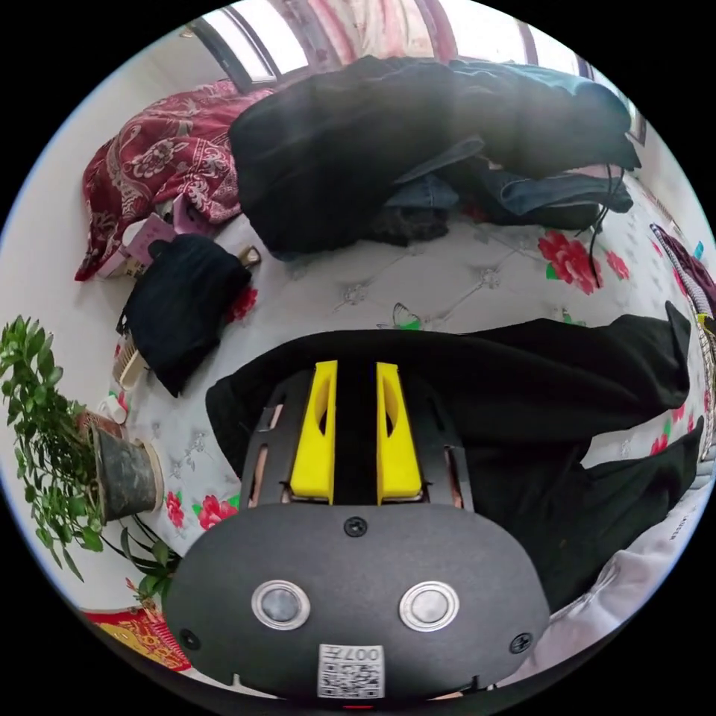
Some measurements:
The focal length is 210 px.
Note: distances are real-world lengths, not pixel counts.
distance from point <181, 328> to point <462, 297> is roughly 0.44 meters
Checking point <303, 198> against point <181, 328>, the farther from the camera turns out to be point <181, 328>.
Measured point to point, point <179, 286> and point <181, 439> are 0.29 meters apart.
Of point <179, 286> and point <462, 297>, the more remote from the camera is point <179, 286>.
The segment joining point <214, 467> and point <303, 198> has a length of 0.41 meters.
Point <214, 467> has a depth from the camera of 0.27 meters.
